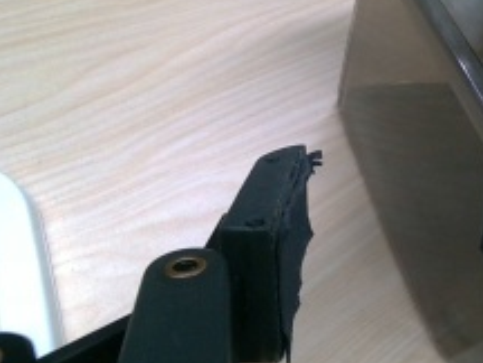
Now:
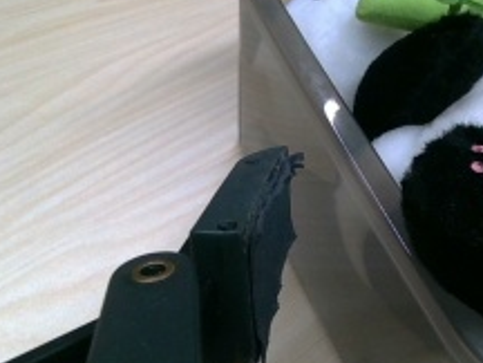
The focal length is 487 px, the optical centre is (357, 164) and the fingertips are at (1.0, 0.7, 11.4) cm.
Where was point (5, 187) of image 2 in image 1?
[144, 125]
